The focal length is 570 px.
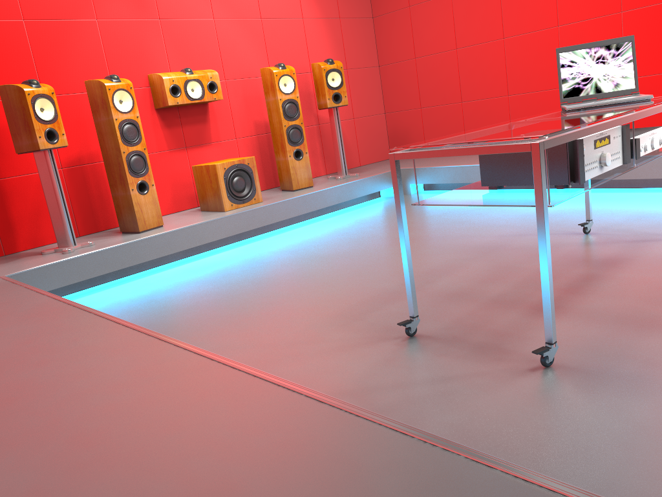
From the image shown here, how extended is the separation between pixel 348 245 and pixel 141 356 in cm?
219

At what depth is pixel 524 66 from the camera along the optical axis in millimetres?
5050

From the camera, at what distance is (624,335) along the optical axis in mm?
1862

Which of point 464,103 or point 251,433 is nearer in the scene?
point 251,433

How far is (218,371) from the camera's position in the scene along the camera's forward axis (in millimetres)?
1459

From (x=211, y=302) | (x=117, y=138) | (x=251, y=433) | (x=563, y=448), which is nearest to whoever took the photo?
(x=251, y=433)

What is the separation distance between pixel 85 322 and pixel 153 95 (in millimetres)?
2858

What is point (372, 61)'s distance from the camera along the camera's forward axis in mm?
6132

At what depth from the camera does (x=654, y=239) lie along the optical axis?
2823 millimetres

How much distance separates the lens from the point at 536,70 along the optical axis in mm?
4988

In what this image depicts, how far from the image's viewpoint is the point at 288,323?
2460 mm

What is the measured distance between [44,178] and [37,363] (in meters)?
2.21

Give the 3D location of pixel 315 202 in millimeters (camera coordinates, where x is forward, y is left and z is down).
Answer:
(4655, 129, -375)

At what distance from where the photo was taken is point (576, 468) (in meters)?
1.27

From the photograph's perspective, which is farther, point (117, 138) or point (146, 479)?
point (117, 138)

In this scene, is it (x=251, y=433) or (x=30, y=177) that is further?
(x=30, y=177)

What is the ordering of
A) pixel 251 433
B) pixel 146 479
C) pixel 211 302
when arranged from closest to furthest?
1. pixel 146 479
2. pixel 251 433
3. pixel 211 302

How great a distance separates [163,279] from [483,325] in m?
2.17

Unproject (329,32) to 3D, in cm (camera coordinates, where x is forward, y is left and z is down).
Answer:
(569, 2, -214)

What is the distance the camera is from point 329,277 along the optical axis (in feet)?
10.0

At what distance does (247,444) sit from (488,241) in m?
2.46

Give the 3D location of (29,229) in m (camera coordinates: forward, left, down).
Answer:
(3.94, 2.07, -0.13)

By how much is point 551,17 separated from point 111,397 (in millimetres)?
4716
